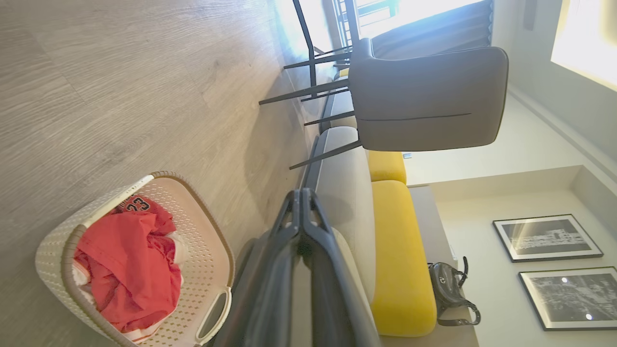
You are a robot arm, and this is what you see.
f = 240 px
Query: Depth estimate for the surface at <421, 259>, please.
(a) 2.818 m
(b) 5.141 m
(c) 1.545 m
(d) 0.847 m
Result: c
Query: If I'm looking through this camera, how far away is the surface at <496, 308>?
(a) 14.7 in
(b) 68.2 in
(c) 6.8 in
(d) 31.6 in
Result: b
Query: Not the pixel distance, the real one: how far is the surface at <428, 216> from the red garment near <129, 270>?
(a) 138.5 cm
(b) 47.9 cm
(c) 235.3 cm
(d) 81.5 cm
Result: c
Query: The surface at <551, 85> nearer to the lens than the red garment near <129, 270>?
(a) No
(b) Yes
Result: a
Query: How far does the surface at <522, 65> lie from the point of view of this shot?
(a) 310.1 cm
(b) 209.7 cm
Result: a
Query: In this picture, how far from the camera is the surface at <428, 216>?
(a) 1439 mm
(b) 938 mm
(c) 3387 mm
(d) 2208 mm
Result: d
